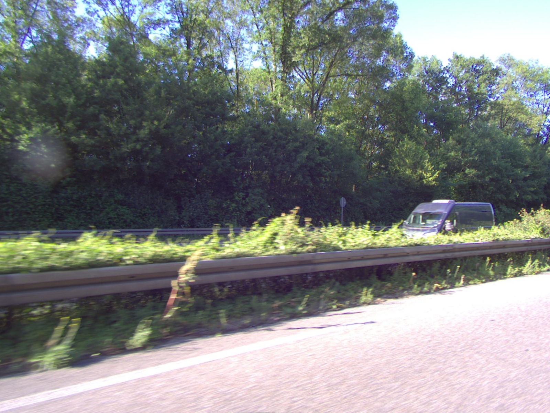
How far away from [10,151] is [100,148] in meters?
4.26

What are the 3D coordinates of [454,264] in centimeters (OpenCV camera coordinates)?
(415, 128, 795)

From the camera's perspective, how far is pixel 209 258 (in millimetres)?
4484

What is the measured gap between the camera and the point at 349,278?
6407 millimetres

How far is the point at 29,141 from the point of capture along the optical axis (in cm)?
1735

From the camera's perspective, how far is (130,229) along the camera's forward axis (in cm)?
1790

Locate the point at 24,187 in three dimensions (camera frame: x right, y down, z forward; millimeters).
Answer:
(-12676, -941, 16802)

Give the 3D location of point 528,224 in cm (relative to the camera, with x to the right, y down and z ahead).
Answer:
(803, 54, 1093)

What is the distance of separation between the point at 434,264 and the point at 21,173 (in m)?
18.9

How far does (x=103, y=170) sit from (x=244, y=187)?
9274mm

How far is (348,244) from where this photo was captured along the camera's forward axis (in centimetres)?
615

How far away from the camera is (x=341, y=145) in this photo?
1161 inches

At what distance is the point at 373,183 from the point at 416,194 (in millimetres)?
5827

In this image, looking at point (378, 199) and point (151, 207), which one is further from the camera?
point (378, 199)

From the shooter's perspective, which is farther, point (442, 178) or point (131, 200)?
point (442, 178)

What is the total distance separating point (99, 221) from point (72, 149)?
4.30m

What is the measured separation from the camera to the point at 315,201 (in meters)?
28.0

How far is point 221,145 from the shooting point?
23.8 metres

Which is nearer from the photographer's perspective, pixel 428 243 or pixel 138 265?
pixel 138 265

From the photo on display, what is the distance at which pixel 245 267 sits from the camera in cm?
487

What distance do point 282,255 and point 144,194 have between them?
680 inches

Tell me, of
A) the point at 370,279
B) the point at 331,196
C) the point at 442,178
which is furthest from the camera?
the point at 442,178

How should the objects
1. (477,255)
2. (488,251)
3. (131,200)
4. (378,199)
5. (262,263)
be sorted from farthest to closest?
(378,199) → (131,200) → (488,251) → (477,255) → (262,263)
